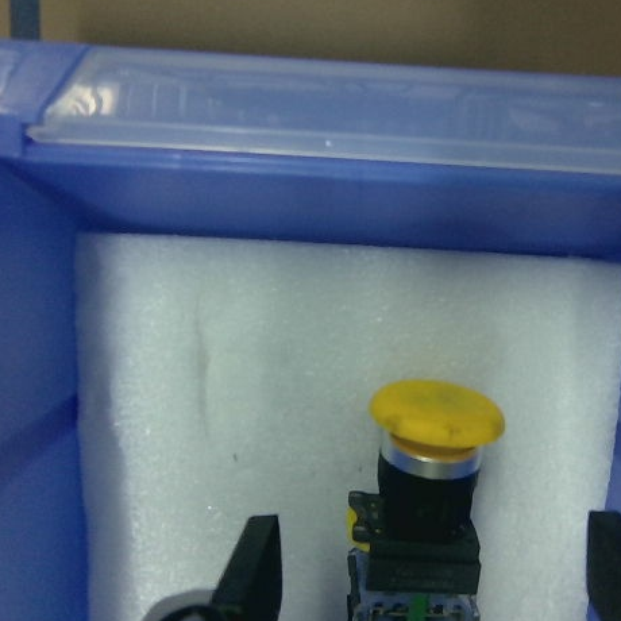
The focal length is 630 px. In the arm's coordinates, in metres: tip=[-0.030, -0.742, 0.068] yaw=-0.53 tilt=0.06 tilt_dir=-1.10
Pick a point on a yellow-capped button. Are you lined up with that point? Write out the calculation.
Yellow-capped button: pixel (424, 412)
Where the gripper would land: (424, 513)
Offset right in the image ≈ 0.000 m
Offset up in the image ≈ 0.029 m
Image right, in the arm's axes = (cos(yaw), sin(yaw)) = (cos(-0.53), sin(-0.53)) = (0.863, -0.506)
Image up, in the arm's axes = (-sin(yaw), cos(yaw)) = (0.506, 0.863)
Move = offset right × image right + offset up × image up = 0.000 × (0.863, -0.506) + 0.029 × (0.506, 0.863) = (0.015, 0.025) m
Target = tip + move = (-0.030, -0.742) + (0.015, 0.025) = (-0.015, -0.717) m
Distance to move = √(0.015² + 0.025²) = 0.029 m
Lined up (within 0.02 m)? 0.029 ≥ 0.02, so no
